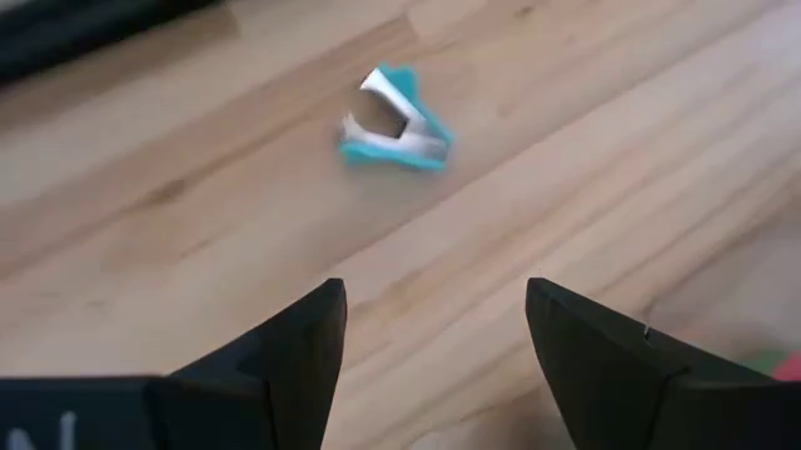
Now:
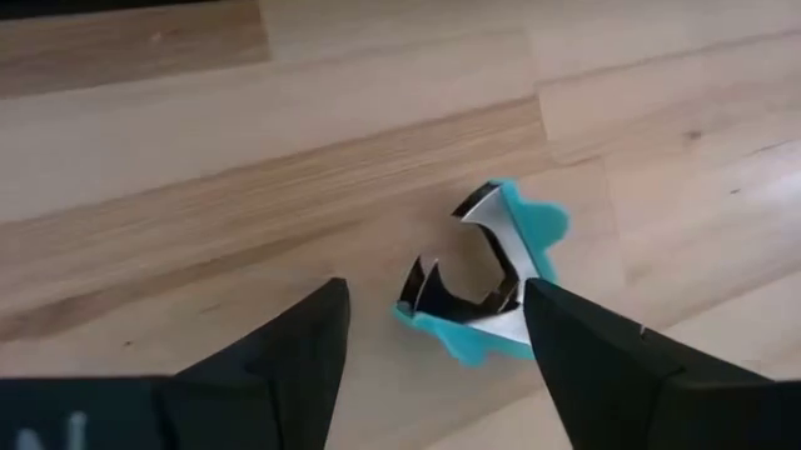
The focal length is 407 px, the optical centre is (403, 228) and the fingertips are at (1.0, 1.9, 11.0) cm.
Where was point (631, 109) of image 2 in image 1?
[473, 5]
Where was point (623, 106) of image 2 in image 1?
[467, 5]
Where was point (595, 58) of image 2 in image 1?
out of view
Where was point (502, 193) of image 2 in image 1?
[380, 70]
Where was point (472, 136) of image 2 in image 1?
[369, 49]
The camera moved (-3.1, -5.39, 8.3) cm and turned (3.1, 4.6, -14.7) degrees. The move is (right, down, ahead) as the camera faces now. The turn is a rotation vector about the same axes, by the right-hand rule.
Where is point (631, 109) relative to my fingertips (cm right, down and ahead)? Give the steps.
Match in image 1: (473, 5)
Lens distortion: small
Without the rotation = (473, 5) rotated by (-3.1, -4.6, 14.7) degrees = (488, 55)
Disparity in x = 488 - 631 = -143 px
Pixels from centre = 488 - 403 = 85 px
Depth = (focal length × move right - pixels from centre × move ahead) / disparity = (407 × (-3.1) - 85 × 8.3) / (-143) = (-1261.7 - 705.5) / (-143) = -1967.2 / (-143) = 13.8 cm
Right of the camera = (x - centre x) × depth / focal length = (631 - 403) × 13.8 / 407 = 7.7 cm
Down from the camera = (y - centre y) × depth / focal length = (109 - 228) × 13.8 / 407 = -4.0 cm
Offset = (right, down, depth) - fingertips = (7.7, -4.0, 13.8) - (1.0, 1.9, 11.0) = (6.7, -5.9, 2.8) cm
Between the fingers? no
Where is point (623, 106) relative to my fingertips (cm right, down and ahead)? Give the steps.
Match in image 1: (467, 5)
Lens distortion: small
Without the rotation = (467, 5) rotated by (-3.1, -4.6, 14.7) degrees = (482, 54)
Disparity in x = 482 - 623 = -141 px
Pixels from centre = 482 - 403 = 79 px
Depth = (focal length × move right - pixels from centre × move ahead) / disparity = (407 × (-3.1) - 79 × 8.3) / (-141) = (-1261.7 - 655.7) / (-141) = -1917.4 / (-141) = 13.6 cm
Right of the camera = (x - centre x) × depth / focal length = (623 - 403) × 13.6 / 407 = 7.4 cm
Down from the camera = (y - centre y) × depth / focal length = (106 - 228) × 13.6 / 407 = -4.1 cm
Offset = (right, down, depth) - fingertips = (7.4, -4.1, 13.6) - (1.0, 1.9, 11.0) = (6.4, -6.0, 2.6) cm
Between the fingers? no
